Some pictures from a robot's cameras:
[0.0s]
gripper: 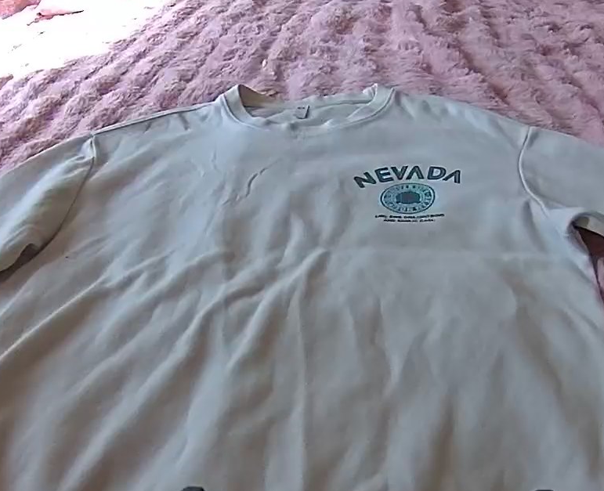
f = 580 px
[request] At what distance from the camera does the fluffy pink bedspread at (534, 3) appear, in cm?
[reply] 107.2 cm
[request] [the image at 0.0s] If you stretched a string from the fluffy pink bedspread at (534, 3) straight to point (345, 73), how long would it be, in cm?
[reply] 58.8 cm
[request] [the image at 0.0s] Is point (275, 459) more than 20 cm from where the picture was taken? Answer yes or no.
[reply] yes
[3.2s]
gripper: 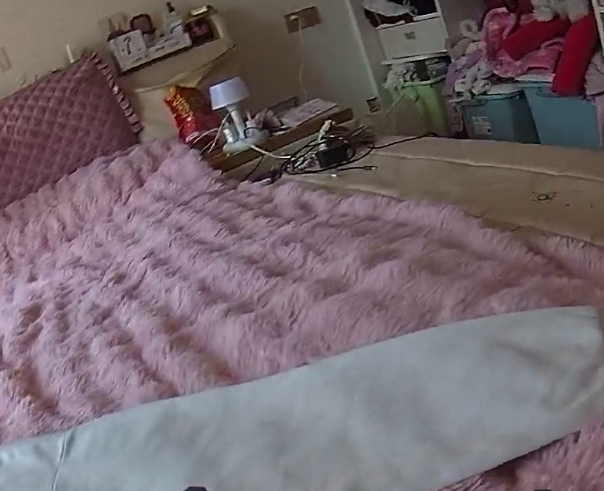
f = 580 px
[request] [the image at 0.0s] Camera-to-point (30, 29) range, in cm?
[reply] 126.0 cm
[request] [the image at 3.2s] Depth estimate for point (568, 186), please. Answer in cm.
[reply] 81.0 cm
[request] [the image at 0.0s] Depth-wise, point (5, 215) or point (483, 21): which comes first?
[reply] point (5, 215)
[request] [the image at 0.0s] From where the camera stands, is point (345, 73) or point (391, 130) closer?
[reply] point (391, 130)
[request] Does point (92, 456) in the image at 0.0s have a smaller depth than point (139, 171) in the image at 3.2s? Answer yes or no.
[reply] yes
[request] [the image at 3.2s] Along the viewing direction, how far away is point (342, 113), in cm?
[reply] 164.7 cm
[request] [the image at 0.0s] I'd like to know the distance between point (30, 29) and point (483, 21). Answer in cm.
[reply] 102.1 cm
